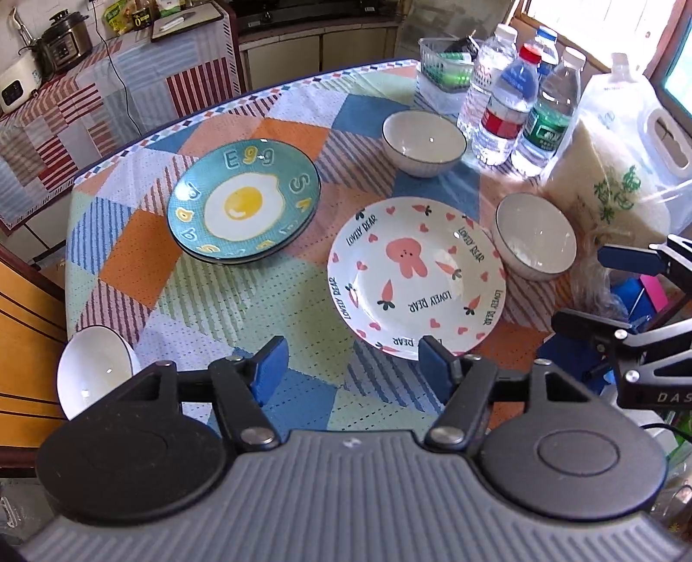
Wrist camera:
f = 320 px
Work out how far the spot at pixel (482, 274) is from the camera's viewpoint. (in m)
Estimated at 0.356 m.

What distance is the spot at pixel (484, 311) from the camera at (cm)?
It's about 33.1 cm away.

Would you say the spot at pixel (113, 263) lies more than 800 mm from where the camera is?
nope

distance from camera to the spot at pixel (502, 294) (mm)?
326 mm or so.

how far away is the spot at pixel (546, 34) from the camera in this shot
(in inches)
Estimated at 12.1 in.

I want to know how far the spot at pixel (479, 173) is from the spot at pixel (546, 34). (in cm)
25.6 cm

